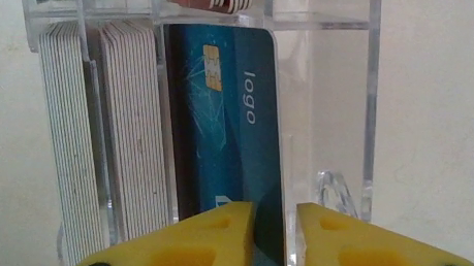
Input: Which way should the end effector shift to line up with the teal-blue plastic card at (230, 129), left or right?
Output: left
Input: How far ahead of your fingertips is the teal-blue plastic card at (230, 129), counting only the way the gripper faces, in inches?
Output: 0.4 inches
